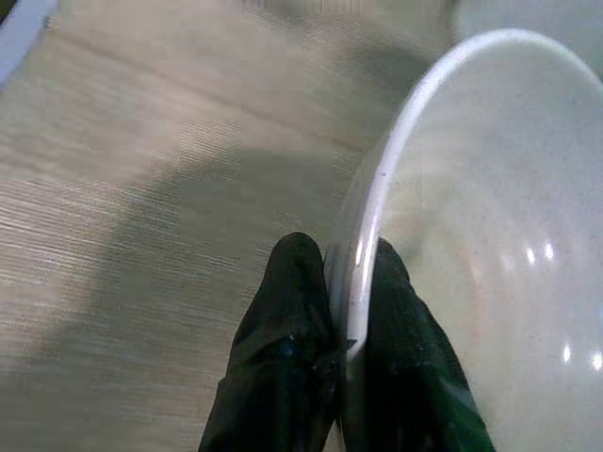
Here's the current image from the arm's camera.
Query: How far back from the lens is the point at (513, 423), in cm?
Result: 14 cm
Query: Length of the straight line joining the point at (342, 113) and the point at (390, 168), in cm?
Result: 15 cm
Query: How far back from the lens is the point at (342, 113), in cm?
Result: 21 cm
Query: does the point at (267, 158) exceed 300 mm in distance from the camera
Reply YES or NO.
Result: NO
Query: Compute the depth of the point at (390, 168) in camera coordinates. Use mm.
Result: 64 mm
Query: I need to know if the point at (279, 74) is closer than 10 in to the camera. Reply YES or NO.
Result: YES
